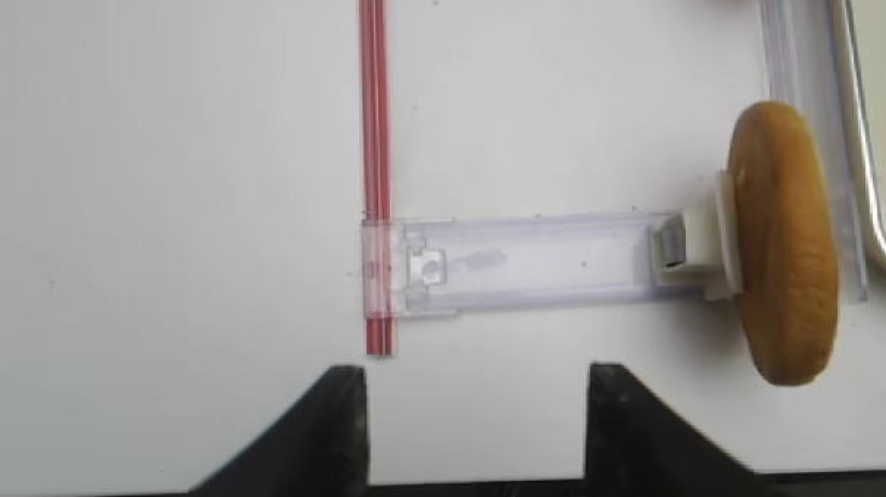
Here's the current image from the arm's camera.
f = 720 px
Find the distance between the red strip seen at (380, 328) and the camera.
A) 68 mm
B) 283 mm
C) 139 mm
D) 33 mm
B)
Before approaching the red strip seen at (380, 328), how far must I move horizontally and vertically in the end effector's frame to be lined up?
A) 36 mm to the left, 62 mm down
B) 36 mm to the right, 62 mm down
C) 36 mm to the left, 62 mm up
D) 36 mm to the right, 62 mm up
A)
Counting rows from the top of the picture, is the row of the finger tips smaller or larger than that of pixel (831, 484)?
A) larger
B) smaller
B)
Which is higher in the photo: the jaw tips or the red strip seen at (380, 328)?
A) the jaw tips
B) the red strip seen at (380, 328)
B)
